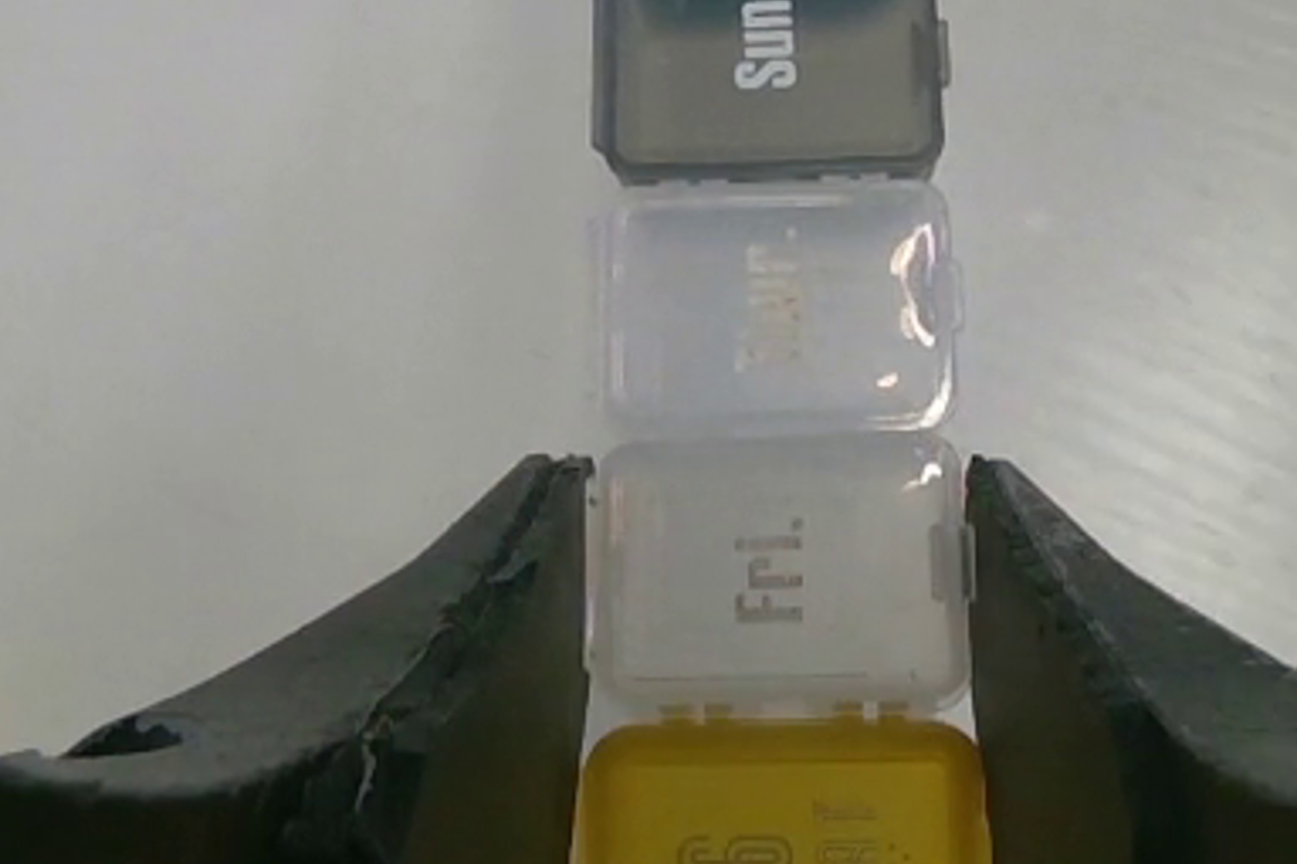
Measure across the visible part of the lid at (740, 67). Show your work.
Actual size ≈ 4.0 cm
Edge pixels: (596, 71), (944, 62)
Apparent size = √((944 - 596)² + (71 - 62)²) = 348 px
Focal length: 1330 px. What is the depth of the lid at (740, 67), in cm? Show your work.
Distance = focal length × actual size / apparent size = 1330 × 4.0 / 348 = 15.3 cm
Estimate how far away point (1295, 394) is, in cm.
21.4
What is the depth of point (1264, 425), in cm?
21.3
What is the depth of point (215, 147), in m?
0.247
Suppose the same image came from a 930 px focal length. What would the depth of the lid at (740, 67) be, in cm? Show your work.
Distance = focal length × actual size / apparent size = 930 × 4.0 / 348 = 10.7 cm
